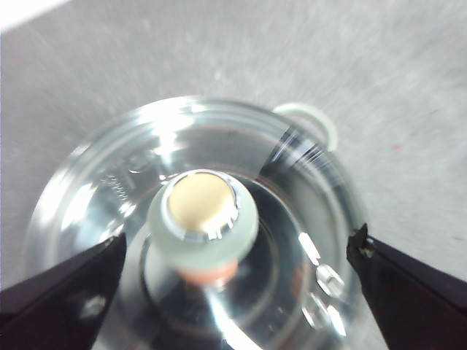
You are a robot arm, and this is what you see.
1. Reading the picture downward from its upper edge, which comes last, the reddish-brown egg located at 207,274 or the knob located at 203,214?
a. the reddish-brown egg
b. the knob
a. the reddish-brown egg
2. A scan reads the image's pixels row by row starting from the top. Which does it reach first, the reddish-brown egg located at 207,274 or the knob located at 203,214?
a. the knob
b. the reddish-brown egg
a. the knob
